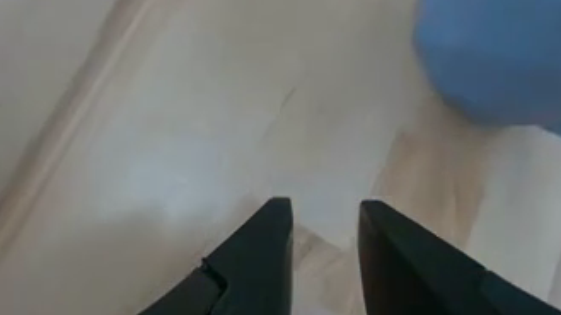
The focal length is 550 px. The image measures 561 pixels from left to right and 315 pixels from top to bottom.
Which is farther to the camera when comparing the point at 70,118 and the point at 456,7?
the point at 456,7

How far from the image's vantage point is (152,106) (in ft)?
0.540

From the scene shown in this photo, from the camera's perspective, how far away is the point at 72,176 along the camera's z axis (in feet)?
0.505

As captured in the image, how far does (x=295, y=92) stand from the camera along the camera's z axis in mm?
184

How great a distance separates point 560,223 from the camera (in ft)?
0.743

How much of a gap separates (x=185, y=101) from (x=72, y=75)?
0.033 m

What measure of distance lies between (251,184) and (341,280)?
4.4 centimetres

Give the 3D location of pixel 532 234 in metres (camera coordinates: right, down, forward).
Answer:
(0.100, 0.030, 0.220)

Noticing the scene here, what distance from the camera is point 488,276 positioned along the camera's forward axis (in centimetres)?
7.3

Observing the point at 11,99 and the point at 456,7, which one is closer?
the point at 11,99

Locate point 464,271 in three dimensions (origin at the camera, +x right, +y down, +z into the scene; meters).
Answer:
(0.025, 0.015, 0.075)

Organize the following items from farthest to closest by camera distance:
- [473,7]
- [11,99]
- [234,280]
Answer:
[473,7], [11,99], [234,280]

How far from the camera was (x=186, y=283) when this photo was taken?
6.9cm

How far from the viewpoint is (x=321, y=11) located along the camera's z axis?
0.191 metres

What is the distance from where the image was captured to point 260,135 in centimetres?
17.8

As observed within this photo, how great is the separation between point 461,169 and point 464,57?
4.8 centimetres

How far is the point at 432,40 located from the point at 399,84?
0.064 ft

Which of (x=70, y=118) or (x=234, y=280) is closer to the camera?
(x=234, y=280)

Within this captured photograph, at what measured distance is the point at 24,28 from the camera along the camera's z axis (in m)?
0.152

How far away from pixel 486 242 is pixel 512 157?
3.6 centimetres

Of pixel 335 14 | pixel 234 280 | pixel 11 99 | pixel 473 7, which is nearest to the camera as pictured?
pixel 234 280

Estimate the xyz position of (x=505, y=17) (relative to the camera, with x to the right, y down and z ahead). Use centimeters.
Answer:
(6.5, -4.0, 15.7)
